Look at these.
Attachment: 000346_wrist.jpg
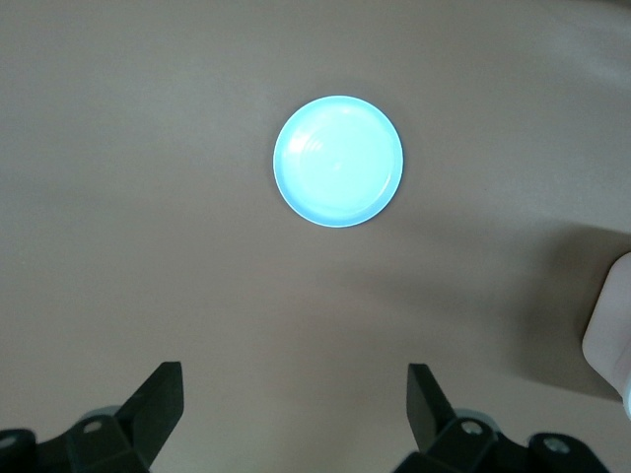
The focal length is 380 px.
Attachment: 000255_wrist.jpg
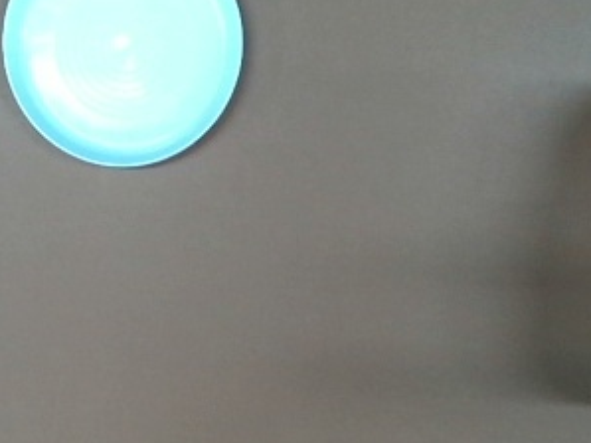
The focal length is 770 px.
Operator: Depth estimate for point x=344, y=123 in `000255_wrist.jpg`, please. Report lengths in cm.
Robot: 62.3 cm
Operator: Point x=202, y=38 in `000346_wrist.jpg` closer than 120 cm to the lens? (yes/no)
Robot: yes
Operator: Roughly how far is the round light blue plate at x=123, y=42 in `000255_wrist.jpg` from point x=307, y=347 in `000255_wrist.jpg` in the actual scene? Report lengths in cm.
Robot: 28.5 cm
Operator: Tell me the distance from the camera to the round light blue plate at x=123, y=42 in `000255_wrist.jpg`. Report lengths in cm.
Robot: 59.7 cm
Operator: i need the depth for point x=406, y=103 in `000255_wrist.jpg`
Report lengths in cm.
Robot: 62.5 cm
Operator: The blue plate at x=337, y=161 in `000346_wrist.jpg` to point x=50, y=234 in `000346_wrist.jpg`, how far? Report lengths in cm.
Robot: 48.0 cm
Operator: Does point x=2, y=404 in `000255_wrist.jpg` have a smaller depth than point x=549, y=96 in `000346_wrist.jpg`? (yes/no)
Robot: no
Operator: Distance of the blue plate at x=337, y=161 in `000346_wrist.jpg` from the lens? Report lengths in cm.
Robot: 56.0 cm
